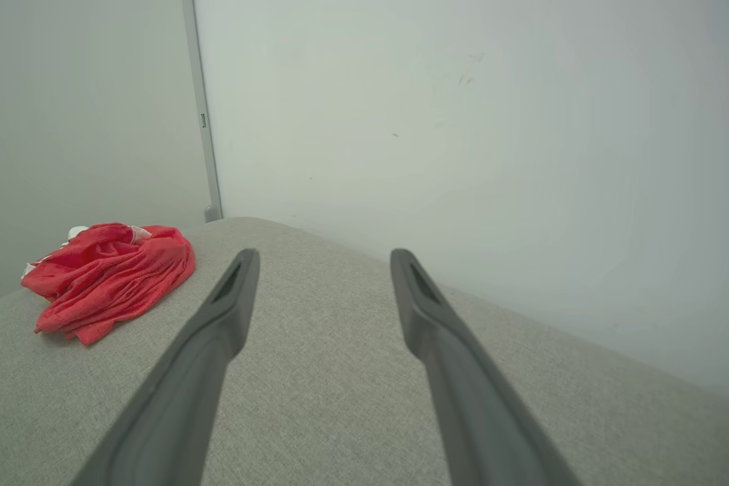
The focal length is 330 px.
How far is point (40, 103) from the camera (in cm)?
62.7
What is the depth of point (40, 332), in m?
0.342
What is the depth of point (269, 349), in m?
0.312
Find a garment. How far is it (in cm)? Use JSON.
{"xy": [102, 279], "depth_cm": 35.2}
